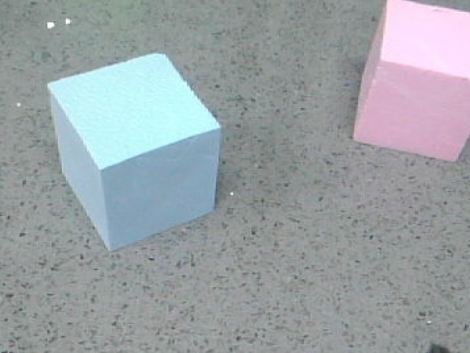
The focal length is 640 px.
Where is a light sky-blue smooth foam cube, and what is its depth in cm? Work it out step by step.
Position in the image: (138, 137)
Edges: (113, 65), (167, 228)
Size in the image = sqrt((167 - 113)**2 + (228 - 65)**2) = 172 px
Physical size ~ 8.3 cm
Depth = focal length * physical size / size in the image = 640 * 8.3 / 172 = 30.9 cm
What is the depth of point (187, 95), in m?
0.304
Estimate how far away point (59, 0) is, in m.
0.433
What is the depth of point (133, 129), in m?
0.287
